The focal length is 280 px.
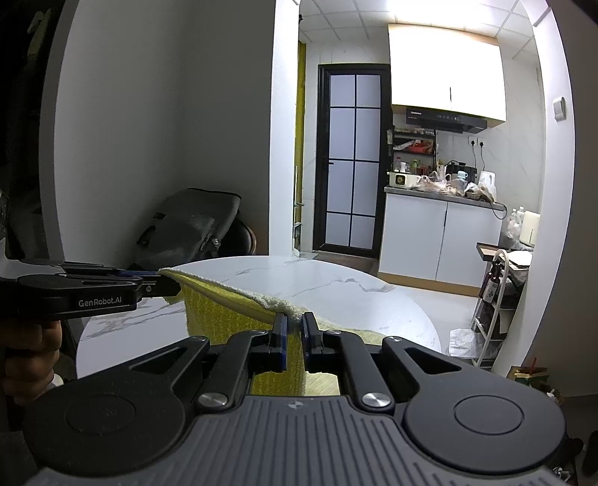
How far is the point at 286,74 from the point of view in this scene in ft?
3.262

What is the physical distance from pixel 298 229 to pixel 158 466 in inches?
110.86

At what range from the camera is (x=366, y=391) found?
5.8 centimetres

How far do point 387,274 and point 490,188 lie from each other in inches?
43.87

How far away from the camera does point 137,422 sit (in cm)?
4.2

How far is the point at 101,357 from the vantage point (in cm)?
28.5

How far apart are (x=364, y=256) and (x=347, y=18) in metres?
2.303

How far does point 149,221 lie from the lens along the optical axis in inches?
41.10

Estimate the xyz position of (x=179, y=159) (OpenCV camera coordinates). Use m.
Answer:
(-0.536, -0.431, 1.138)

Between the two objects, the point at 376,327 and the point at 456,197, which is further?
the point at 456,197

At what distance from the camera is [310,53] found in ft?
7.625

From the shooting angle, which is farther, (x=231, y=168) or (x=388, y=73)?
(x=388, y=73)

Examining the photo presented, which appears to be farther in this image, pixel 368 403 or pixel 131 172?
pixel 131 172

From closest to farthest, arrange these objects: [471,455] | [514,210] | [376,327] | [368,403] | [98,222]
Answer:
[471,455] → [368,403] → [376,327] → [98,222] → [514,210]

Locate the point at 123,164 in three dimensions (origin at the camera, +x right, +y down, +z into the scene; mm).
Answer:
(-660, -341, 868)

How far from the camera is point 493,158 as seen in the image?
196.1 centimetres

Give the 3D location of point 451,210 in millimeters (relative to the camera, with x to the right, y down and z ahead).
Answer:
(1165, -325, 1841)

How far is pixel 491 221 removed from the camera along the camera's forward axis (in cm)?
172.2

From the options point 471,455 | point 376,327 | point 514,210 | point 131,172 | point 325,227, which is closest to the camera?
point 471,455

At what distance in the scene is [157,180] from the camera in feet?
3.448

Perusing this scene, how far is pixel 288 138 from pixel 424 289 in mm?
1647

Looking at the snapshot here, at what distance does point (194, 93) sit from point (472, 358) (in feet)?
6.158

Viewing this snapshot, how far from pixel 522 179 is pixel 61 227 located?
10.489 feet
